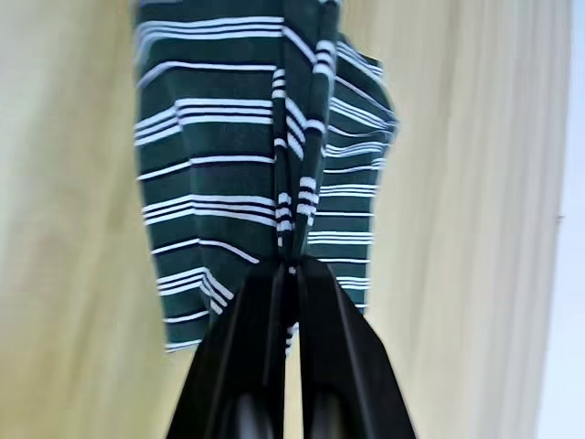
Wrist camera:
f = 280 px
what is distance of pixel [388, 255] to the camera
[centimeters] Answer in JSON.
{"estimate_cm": 28.2}
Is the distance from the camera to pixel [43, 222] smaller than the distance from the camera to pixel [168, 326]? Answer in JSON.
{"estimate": true}
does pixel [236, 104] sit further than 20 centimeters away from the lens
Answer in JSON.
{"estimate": false}
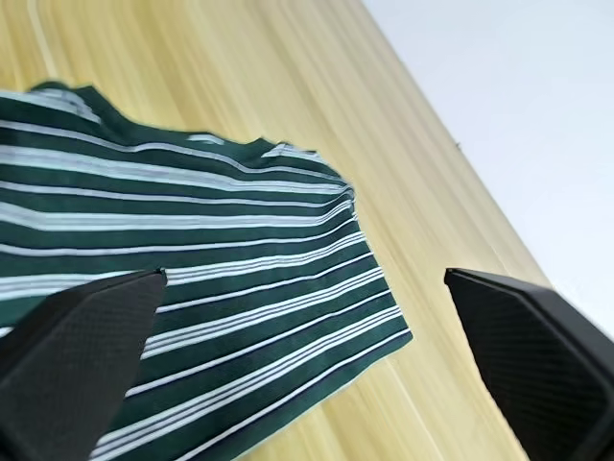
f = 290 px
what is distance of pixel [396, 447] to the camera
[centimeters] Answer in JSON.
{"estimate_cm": 20.8}
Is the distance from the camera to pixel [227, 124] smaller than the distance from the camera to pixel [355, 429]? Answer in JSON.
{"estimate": false}
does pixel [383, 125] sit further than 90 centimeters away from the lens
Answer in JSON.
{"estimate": false}
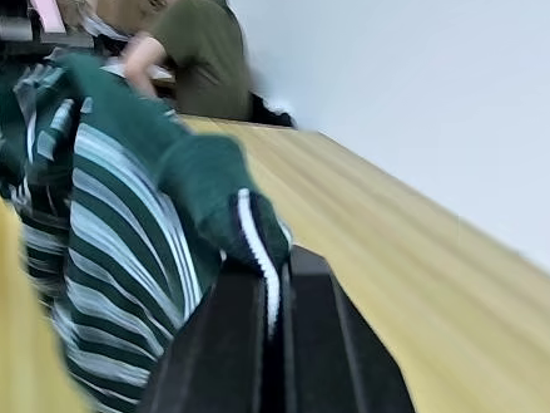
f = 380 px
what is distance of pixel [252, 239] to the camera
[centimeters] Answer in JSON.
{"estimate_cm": 8.1}
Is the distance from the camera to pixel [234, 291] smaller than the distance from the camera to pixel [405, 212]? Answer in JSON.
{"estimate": true}
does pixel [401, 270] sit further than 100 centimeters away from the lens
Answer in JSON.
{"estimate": false}
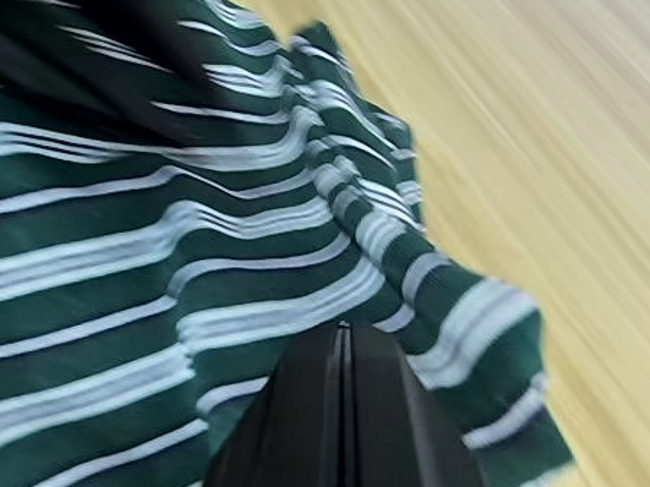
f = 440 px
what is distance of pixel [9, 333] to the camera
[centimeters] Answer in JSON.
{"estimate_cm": 11.8}
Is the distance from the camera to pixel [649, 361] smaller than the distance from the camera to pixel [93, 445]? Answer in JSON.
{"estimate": false}
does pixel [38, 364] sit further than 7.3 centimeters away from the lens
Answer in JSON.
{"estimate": true}
